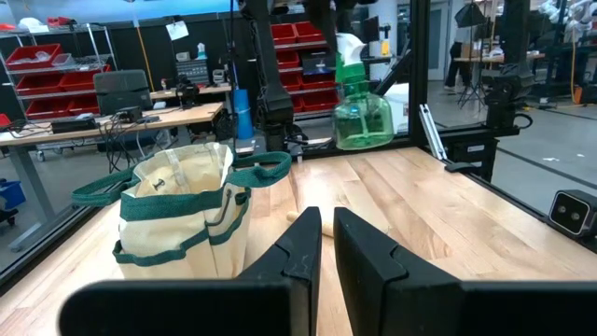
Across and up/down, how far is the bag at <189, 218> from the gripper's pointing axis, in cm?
left 10.8, then down 7.4
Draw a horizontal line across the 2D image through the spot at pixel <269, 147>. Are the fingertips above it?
no
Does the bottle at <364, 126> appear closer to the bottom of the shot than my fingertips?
no
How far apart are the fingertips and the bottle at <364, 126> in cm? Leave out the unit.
32.0
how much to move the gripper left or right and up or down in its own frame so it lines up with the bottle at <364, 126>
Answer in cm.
right 7.5, then down 2.8
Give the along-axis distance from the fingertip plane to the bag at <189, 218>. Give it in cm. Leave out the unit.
13.6
